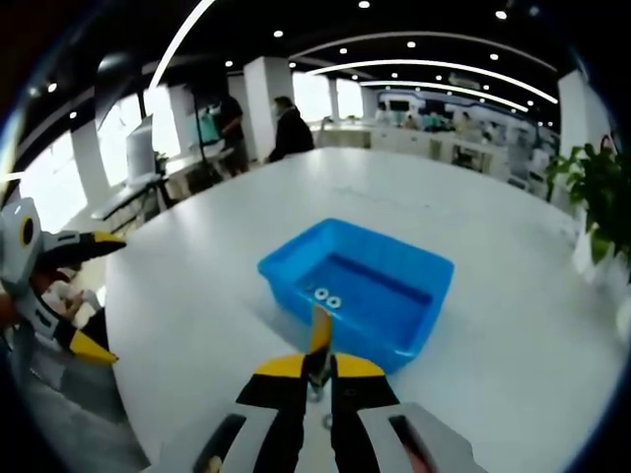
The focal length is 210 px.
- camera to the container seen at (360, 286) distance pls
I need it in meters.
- 0.240 meters.
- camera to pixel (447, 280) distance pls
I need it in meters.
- 0.171 meters.
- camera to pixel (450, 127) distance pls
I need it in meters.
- 3.531 meters.
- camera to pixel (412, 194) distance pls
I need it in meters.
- 0.456 meters.
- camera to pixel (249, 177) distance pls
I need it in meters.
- 0.692 meters.
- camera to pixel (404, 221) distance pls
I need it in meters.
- 0.359 meters.
